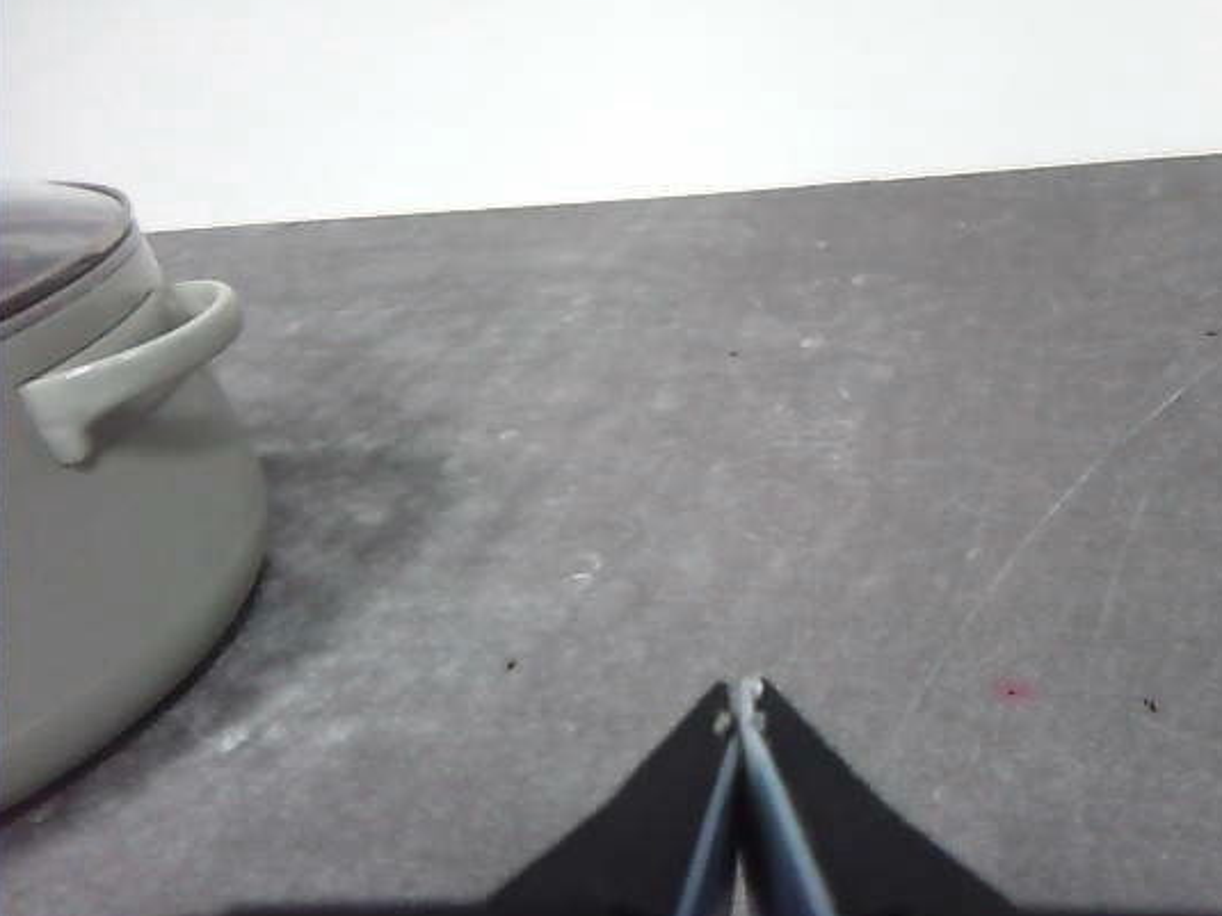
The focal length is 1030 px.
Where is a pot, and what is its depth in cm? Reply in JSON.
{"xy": [133, 501], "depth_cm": 29.8}
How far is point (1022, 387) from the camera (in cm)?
45.3
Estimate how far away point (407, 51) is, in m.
0.775
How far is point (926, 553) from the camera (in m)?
0.358
